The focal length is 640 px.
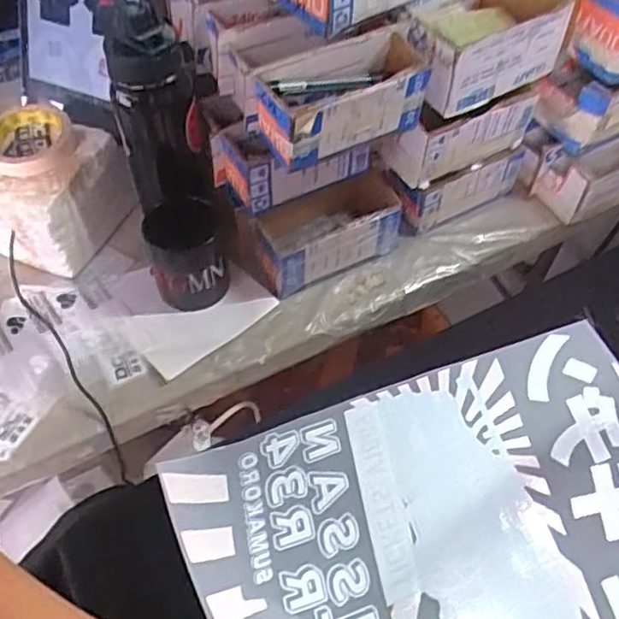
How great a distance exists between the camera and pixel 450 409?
0.49m

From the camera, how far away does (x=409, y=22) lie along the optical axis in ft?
2.06

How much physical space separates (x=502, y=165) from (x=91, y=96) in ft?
1.61

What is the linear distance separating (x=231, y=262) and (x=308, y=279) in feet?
0.30

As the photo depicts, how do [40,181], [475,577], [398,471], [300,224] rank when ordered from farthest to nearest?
[300,224] > [40,181] > [398,471] > [475,577]

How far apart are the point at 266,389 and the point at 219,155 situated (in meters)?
0.26

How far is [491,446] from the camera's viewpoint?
18.67 inches

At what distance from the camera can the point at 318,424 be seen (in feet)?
1.58

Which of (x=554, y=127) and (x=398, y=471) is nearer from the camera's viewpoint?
(x=398, y=471)

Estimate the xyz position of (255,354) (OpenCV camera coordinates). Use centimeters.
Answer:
(-5.7, 4.7, 67.3)

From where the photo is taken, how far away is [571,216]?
2.523 ft

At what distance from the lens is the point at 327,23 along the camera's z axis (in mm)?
580

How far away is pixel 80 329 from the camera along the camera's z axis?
0.69 m

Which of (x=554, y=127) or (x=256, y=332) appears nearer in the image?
(x=256, y=332)

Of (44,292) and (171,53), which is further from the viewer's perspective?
(44,292)

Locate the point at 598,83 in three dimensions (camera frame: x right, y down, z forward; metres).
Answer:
(0.312, -0.245, 0.689)

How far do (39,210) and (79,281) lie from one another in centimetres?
10.8

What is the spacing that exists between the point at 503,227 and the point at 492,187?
5.6 cm

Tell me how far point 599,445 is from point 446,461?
0.379 feet

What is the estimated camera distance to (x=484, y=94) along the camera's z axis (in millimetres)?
672

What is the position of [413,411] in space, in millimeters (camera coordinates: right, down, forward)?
(80, 79, 492)

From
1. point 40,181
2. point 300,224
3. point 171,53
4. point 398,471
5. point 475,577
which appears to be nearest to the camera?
point 475,577

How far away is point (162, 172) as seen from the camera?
0.74m
